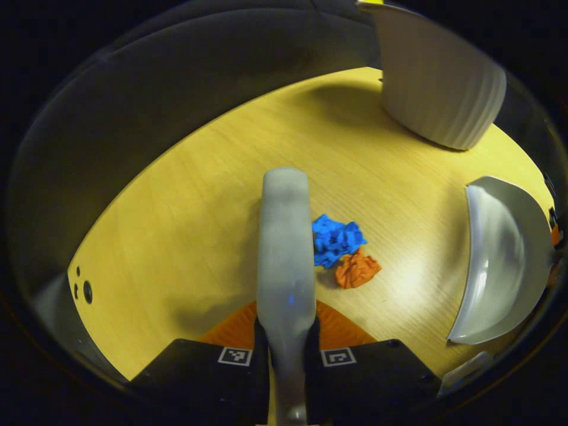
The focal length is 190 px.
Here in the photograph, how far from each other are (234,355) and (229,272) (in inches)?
4.14

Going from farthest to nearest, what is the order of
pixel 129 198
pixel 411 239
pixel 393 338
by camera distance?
pixel 129 198 > pixel 411 239 > pixel 393 338

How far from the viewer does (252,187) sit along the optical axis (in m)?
0.197

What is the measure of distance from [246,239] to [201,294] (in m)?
0.079

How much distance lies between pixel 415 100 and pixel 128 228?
444 millimetres

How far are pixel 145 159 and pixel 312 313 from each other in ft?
1.119

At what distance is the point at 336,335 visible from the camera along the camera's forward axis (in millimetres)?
85

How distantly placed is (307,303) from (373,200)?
124 mm

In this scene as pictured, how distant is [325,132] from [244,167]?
0.369 ft

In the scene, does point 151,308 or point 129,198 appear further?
point 129,198

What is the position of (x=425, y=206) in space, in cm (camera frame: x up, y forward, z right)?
(0.9, 15.7, 14.6)

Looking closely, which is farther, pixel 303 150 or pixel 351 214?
pixel 303 150

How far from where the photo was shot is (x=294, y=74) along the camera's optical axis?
0.274m

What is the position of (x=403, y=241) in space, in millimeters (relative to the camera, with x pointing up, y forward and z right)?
(-29, 149, 111)

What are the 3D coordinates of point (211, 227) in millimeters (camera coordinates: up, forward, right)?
(-17, 184, -75)

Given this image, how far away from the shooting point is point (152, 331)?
0.456 ft

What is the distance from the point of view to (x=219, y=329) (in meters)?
0.092

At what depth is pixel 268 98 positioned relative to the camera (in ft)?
0.921

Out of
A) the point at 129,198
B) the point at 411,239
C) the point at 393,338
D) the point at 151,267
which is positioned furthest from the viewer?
the point at 129,198

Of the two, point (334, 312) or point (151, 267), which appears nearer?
point (334, 312)

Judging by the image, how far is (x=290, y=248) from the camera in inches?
4.81

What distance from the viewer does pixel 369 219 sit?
164mm

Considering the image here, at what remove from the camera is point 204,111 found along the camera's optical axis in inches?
9.86
